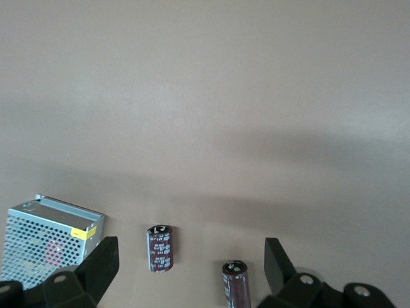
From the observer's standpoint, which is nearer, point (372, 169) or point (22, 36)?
point (372, 169)

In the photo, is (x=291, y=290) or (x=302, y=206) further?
(x=302, y=206)

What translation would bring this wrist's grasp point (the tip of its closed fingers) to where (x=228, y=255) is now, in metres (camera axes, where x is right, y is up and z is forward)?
(0.037, -0.058, 0.137)

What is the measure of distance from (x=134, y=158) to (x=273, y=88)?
18.0 centimetres

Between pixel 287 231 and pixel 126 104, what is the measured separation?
0.240 m

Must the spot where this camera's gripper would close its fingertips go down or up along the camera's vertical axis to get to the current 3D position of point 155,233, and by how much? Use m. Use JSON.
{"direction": "down", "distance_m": 0.026}

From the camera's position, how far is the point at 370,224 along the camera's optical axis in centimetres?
27.7

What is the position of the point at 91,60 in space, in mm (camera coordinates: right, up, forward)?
(-136, 114, 290)

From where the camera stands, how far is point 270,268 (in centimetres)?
13.6

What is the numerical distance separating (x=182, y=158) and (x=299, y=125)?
0.449 ft

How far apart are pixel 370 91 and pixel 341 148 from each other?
6.6 cm

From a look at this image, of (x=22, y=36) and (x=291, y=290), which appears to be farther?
(x=22, y=36)

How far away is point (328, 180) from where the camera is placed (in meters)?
0.276

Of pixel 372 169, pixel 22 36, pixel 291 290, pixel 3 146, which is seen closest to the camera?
pixel 291 290

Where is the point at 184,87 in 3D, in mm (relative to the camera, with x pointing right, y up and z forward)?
(-25, 79, 281)

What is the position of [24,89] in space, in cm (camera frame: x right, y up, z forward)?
(-22.6, 8.2, 30.4)

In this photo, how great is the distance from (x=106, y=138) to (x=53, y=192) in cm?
10.3

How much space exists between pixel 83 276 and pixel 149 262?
0.185 m

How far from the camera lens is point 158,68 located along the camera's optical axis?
282 mm

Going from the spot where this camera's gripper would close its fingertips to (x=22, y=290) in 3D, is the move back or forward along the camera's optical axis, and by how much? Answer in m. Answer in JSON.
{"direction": "back", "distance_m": 0.062}

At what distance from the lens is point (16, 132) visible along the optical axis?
0.313 metres

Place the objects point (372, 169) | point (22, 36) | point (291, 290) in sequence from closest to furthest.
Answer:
1. point (291, 290)
2. point (372, 169)
3. point (22, 36)

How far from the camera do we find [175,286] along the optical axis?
31.5cm

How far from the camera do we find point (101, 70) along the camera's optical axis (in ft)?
0.951

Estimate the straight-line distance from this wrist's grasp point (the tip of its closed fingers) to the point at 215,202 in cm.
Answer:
13.2

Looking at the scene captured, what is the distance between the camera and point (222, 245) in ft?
0.986

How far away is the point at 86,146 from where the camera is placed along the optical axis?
0.304 metres
